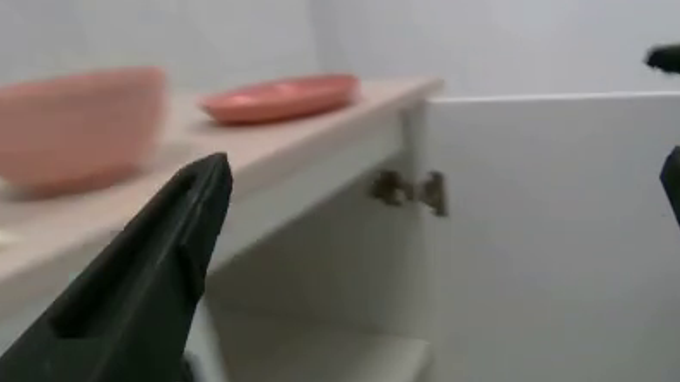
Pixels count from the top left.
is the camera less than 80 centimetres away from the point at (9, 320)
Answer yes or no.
yes

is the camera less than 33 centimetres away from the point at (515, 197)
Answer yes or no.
no

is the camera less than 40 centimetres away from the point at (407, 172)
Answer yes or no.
no

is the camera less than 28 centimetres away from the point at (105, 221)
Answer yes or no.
no

